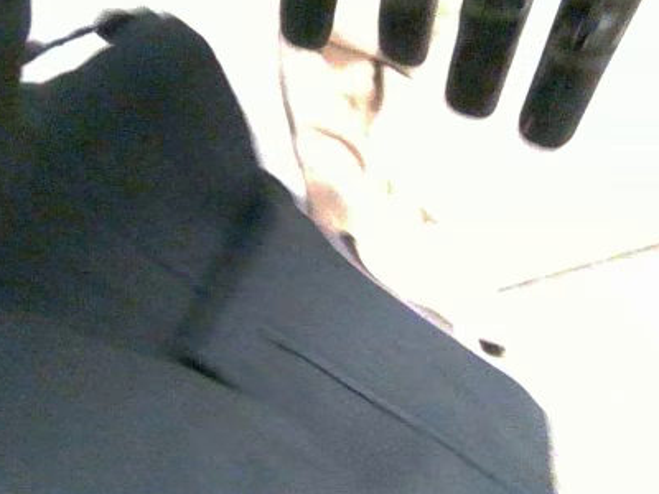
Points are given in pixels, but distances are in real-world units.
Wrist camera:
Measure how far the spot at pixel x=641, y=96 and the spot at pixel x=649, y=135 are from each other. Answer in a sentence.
In the real scene, the spot at pixel x=641, y=96 and the spot at pixel x=649, y=135 are separated by 5.2 cm, point to point.
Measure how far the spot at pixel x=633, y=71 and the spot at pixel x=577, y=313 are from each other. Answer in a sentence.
In the real scene, the spot at pixel x=633, y=71 and the spot at pixel x=577, y=313 are separated by 28.5 cm, point to point.
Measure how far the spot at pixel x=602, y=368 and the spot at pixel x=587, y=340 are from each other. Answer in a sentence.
In the real scene, the spot at pixel x=602, y=368 and the spot at pixel x=587, y=340 are separated by 4.5 cm, point to point.
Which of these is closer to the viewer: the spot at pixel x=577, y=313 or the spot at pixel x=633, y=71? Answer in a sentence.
For the spot at pixel x=577, y=313 versus the spot at pixel x=633, y=71, closer to the camera is the spot at pixel x=633, y=71.
